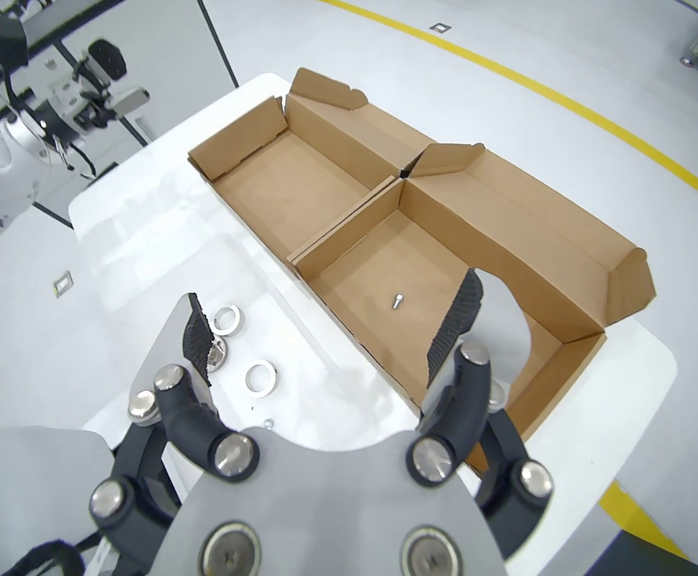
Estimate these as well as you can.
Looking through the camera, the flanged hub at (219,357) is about 37.5 centimeters away.
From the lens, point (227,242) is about 35.3 centimeters away.
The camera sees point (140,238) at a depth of 50.8 centimeters.
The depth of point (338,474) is 5.4 centimeters.
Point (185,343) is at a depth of 9.0 centimeters.
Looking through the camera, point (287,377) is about 36.2 centimeters away.
